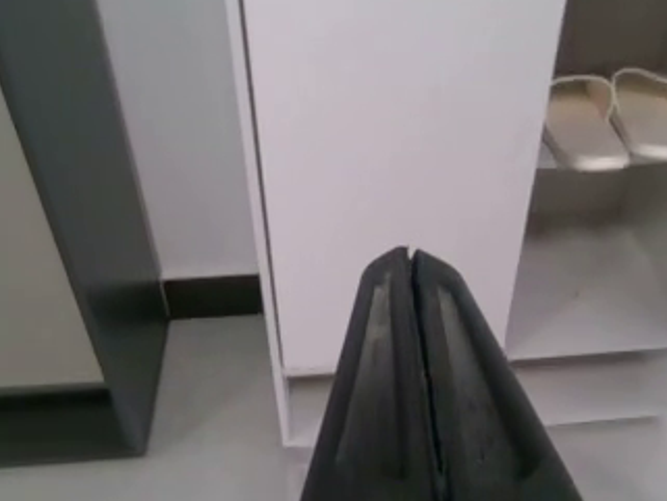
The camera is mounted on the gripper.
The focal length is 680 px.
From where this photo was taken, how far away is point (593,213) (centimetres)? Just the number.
88.7
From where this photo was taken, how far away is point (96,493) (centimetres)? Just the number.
73.3
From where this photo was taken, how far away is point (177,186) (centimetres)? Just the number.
85.4
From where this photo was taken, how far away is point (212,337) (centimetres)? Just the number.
92.2
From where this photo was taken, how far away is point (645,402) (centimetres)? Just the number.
76.6
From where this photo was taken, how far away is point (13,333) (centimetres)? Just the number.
64.2
